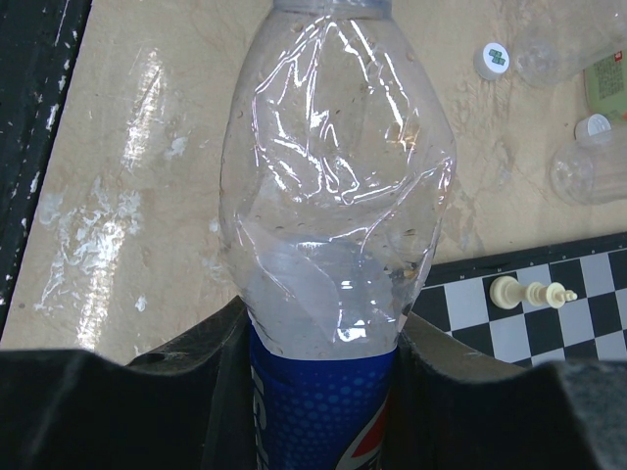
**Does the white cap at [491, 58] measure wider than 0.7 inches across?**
yes

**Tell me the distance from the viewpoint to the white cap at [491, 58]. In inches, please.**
13.3

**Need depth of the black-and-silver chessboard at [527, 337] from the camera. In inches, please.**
12.3

